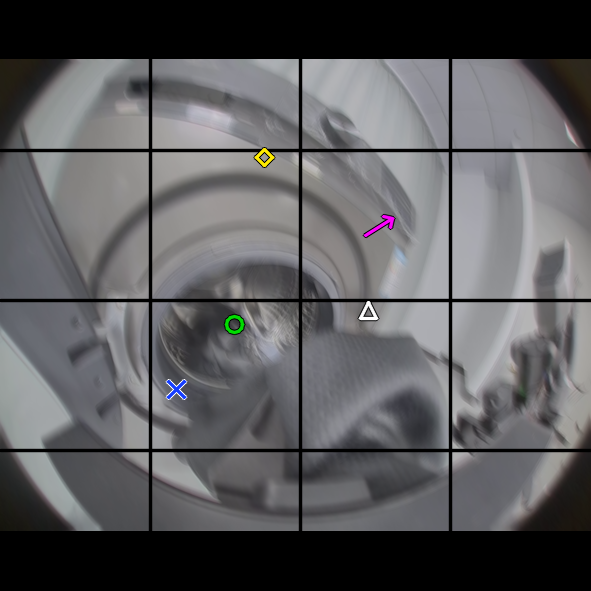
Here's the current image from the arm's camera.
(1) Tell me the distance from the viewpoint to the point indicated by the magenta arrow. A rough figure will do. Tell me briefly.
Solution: Estimated at 25 centimeters.
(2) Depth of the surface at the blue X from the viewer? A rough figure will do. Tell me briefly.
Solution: About 19 centimeters.
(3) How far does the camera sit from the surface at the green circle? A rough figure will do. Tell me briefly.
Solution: I'd say 49 centimeters.
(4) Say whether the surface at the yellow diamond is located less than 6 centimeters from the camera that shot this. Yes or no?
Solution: no
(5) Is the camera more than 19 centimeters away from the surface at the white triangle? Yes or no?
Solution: yes
